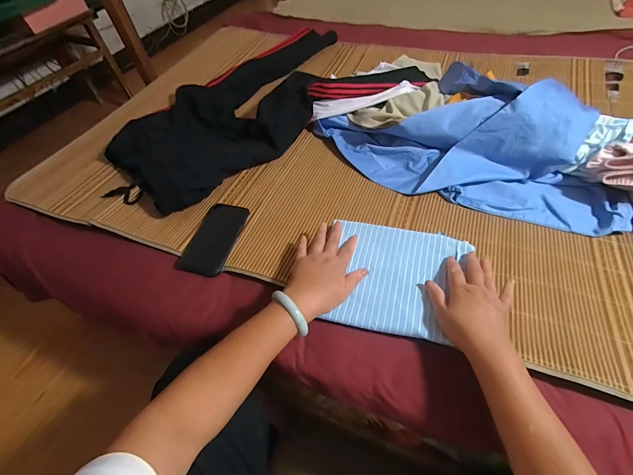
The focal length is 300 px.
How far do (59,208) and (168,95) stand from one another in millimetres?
468

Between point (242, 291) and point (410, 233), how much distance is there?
315mm

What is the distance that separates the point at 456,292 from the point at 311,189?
37.3 cm

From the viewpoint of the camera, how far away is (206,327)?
0.503 m

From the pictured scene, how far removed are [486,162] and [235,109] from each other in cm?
64.8

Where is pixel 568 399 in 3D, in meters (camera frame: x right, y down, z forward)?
(0.331, 0.213, 0.397)

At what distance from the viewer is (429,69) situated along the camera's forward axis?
967 millimetres

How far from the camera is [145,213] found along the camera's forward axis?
2.071 ft

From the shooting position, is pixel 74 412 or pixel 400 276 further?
pixel 74 412

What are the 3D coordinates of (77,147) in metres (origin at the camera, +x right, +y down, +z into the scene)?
(-0.628, -0.237, 0.795)

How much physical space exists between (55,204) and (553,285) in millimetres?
984

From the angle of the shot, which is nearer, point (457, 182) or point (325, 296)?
point (325, 296)

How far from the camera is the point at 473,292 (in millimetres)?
429

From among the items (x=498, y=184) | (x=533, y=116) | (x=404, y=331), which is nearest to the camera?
(x=404, y=331)

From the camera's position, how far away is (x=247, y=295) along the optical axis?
1.689 feet

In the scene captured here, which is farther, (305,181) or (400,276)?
(305,181)

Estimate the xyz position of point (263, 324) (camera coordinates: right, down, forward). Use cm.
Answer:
(-7.0, 11.4, 39.9)

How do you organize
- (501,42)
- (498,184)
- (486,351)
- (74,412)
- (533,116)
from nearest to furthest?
(486,351) < (533,116) < (498,184) < (74,412) < (501,42)

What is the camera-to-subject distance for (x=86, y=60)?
1.584 meters

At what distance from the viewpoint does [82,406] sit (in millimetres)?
882

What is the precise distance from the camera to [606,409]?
15.23 inches

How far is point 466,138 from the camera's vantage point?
627 millimetres

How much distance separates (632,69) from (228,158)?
1162mm
